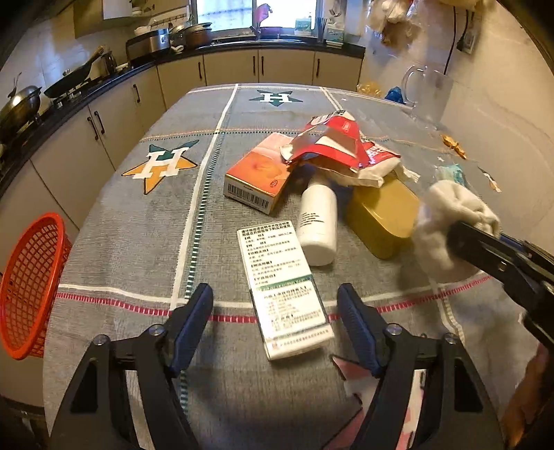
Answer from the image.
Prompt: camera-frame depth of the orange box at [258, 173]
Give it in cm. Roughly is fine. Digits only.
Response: 18

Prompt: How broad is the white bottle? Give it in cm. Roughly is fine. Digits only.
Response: 3

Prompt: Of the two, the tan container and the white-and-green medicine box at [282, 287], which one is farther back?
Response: tan container

